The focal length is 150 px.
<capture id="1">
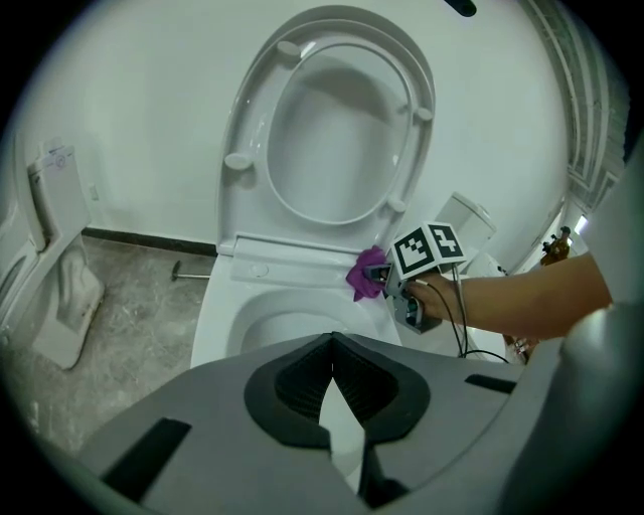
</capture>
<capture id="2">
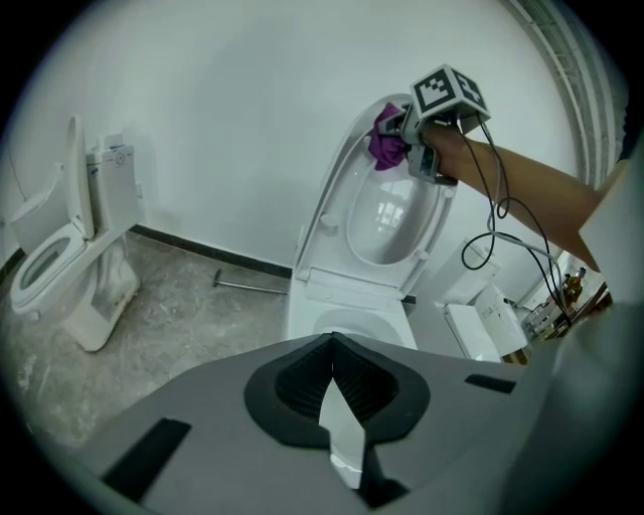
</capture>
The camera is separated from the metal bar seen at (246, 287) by 815 mm.
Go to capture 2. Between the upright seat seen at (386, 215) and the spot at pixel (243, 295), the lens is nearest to the upright seat seen at (386, 215).
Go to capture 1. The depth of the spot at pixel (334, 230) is 328 mm.
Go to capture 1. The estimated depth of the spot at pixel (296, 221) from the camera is 292 mm.
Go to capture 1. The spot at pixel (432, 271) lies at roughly 212 mm from the camera.
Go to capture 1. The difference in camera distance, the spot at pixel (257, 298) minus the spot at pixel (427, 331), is 56 mm.
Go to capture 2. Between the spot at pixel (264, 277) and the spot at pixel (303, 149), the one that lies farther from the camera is the spot at pixel (264, 277).
